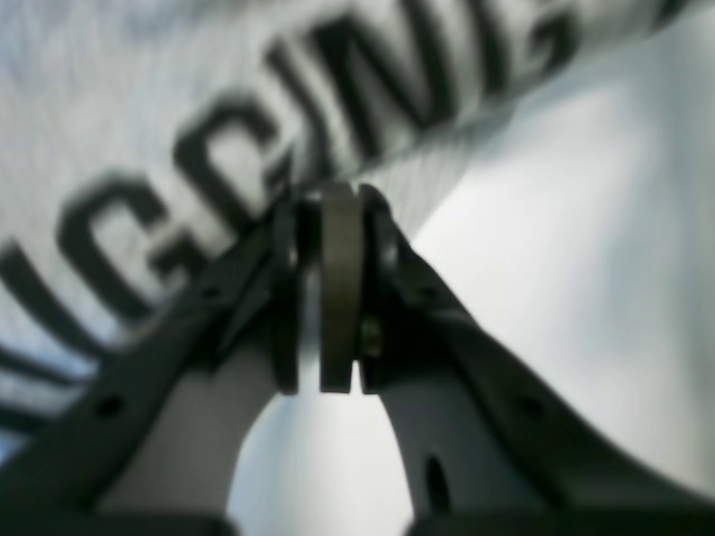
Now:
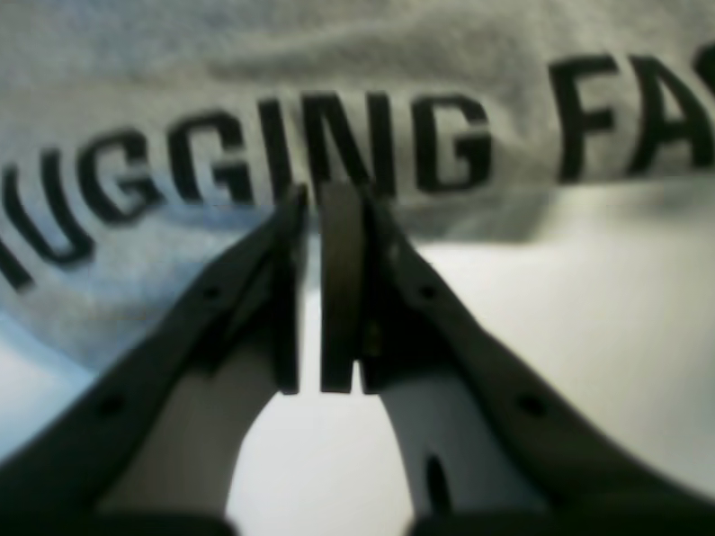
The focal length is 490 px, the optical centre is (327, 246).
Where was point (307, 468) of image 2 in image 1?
out of view
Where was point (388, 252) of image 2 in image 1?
on the gripper
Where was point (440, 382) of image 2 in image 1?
on the gripper
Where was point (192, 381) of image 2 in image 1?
on the gripper
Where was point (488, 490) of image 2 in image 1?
on the gripper
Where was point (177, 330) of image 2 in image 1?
on the gripper
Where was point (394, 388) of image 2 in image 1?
on the gripper
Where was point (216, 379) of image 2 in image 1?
on the gripper
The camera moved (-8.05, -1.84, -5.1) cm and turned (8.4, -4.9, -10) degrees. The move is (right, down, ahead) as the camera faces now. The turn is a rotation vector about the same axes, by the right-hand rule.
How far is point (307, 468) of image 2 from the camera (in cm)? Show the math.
Same point in image 1: out of view, so can't triangulate
Depth by eye ≈ 16.0 cm
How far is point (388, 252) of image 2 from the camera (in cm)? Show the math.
Same point in image 1: it moves with the camera, so can't triangulate
Depth by eye ≈ 9.4 cm
